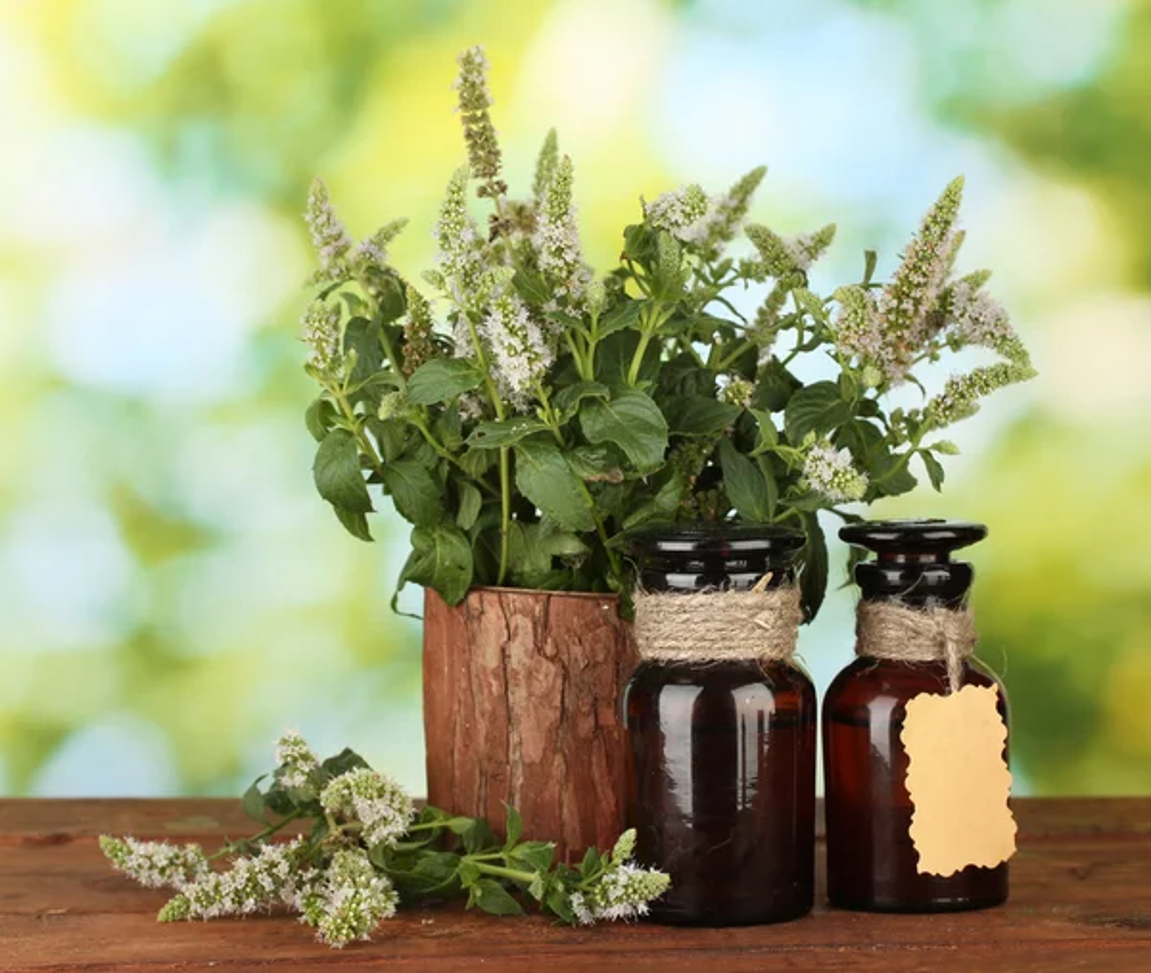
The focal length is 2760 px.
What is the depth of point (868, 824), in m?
0.773
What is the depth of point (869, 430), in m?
0.804
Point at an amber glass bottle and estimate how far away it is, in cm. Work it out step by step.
Pixel: (724, 749)
Opposite edges: (708, 530), (735, 922)
Apparent size = √((735 - 708)² + (922 - 530)²) = 393 px
Real size ≈ 10.7 cm
Distance = focal length × real size / apparent size = 2760 × 10.7 / 393 = 75.1 cm
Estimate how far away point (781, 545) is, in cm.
75.7
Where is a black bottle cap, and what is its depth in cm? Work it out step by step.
Pixel: (712, 555)
Opposite edges: (632, 555), (802, 545)
Apparent size = √((802 - 632)² + (555 - 545)²) = 170 px
Real size ≈ 4.7 cm
Distance = focal length × real size / apparent size = 2760 × 4.7 / 170 = 76.3 cm
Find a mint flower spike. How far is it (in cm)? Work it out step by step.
Pixel: (919, 283)
Opposite edges: (889, 377), (954, 179)
Apparent size = √((954 - 889)² + (377 - 179)²) = 208 px
Real size ≈ 5.8 cm
Distance = focal length × real size / apparent size = 2760 × 5.8 / 208 = 77.0 cm
